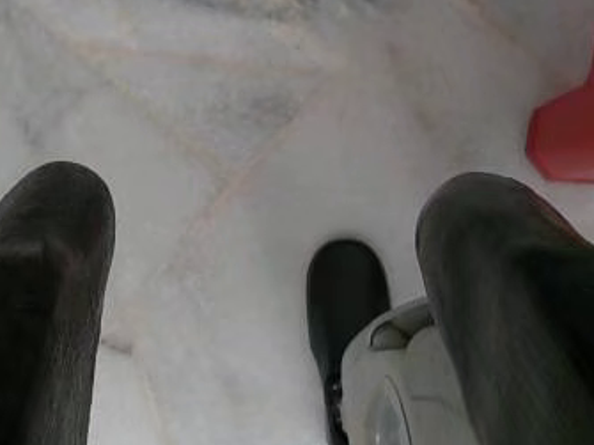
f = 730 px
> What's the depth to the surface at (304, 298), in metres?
0.656 metres
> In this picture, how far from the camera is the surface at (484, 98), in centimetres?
64.4 centimetres
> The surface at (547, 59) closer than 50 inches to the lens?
yes
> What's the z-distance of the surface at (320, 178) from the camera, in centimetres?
65.0 centimetres
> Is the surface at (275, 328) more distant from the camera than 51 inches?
no
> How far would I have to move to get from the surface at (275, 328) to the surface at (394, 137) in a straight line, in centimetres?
20.0 centimetres
